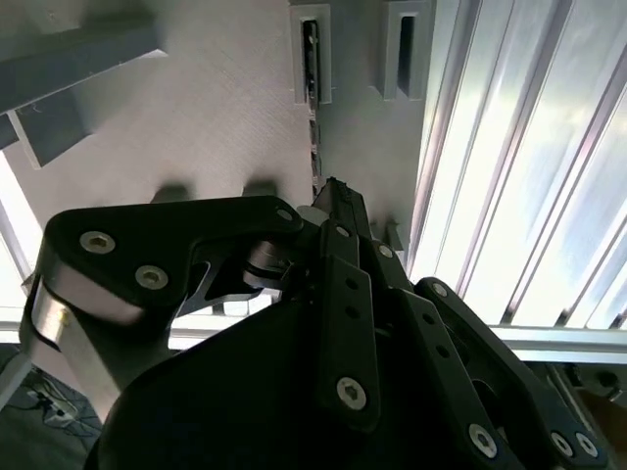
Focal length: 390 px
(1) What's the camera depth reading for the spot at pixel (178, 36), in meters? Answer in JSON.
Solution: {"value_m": 0.163}
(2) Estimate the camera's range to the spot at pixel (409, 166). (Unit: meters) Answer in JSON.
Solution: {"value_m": 0.197}
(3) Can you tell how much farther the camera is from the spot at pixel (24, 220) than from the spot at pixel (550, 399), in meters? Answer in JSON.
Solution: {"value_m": 0.130}
